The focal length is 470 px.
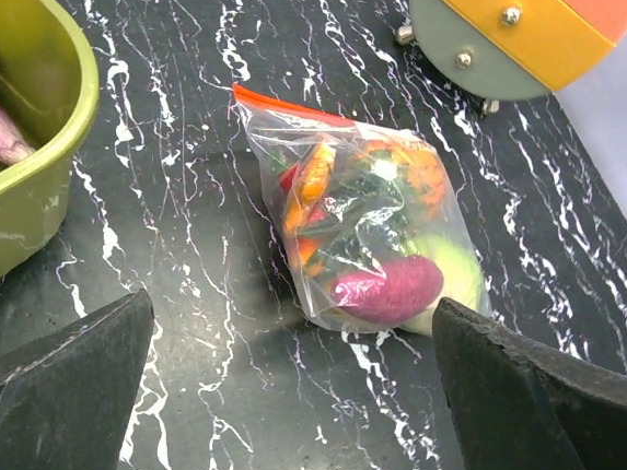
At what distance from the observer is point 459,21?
1.904 ft

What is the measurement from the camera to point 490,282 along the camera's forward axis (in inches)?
21.98

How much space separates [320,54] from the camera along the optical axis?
0.587 meters

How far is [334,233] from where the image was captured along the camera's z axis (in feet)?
1.172

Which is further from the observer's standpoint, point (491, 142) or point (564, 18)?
point (491, 142)

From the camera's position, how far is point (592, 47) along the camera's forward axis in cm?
53.6

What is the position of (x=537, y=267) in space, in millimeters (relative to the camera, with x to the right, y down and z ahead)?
(282, 41, 603)

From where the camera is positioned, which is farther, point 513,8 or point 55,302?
point 513,8

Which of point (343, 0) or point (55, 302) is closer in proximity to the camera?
point (55, 302)

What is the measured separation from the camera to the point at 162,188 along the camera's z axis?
43.0 centimetres

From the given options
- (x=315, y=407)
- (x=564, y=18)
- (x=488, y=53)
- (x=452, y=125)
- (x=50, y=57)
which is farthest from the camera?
(x=452, y=125)

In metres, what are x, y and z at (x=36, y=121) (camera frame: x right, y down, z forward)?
(-0.207, -0.085, 0.345)

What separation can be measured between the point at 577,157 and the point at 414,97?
0.977ft

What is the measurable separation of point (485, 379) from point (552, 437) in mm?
28

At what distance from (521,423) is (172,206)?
0.383m

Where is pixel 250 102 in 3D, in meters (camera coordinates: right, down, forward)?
(-0.055, -0.113, 0.405)

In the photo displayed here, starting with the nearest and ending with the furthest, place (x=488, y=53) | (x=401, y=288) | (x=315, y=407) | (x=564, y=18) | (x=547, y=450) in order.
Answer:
(x=547, y=450), (x=401, y=288), (x=315, y=407), (x=564, y=18), (x=488, y=53)

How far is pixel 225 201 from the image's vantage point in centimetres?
45.3

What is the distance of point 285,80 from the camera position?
0.546 metres

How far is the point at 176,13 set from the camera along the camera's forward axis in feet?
1.694

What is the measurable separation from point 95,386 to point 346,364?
35.3 cm

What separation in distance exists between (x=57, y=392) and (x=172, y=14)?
0.515 m

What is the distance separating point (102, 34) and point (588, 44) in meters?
0.521
